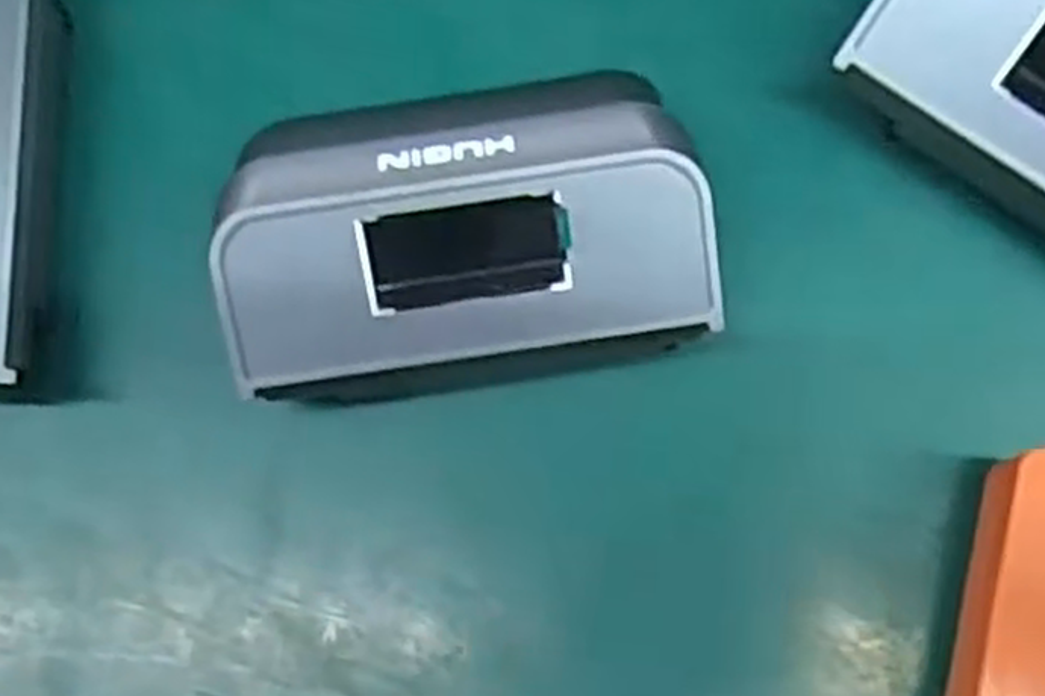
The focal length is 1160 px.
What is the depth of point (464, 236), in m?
0.17
